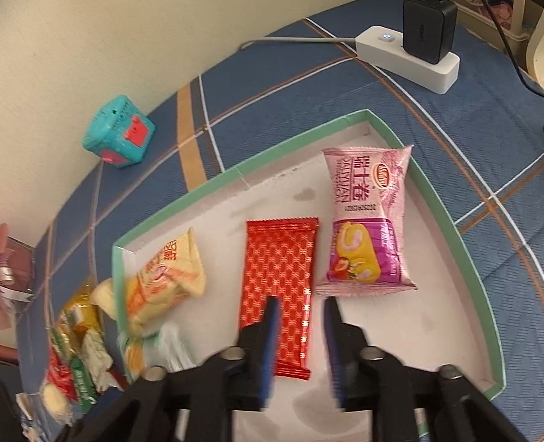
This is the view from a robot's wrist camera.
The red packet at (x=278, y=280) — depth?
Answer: About 18.3 cm.
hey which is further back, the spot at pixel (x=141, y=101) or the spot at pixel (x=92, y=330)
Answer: The spot at pixel (x=141, y=101).
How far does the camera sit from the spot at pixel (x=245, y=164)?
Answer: About 21.7 cm.
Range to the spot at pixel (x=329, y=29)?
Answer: About 29.8 cm.
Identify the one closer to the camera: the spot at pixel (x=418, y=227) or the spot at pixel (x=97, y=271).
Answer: The spot at pixel (x=418, y=227).
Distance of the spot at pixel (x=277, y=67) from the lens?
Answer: About 29.4 cm.
